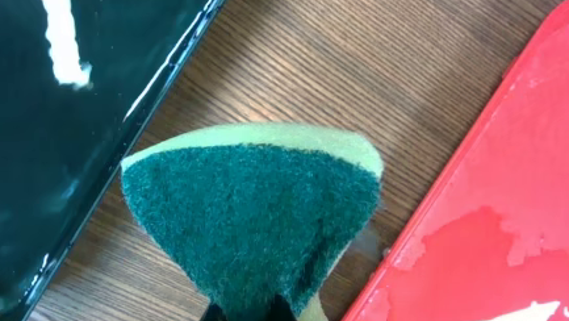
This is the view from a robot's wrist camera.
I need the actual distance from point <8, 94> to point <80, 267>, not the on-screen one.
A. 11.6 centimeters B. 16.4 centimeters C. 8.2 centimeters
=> C
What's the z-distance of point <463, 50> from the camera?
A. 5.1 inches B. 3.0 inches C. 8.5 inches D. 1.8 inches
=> C
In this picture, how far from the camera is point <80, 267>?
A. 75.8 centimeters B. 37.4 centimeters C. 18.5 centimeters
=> C
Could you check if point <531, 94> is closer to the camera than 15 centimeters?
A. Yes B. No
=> B
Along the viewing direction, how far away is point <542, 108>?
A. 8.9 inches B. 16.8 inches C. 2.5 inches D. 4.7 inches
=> A
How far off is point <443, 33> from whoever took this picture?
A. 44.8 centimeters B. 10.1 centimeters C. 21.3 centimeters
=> C
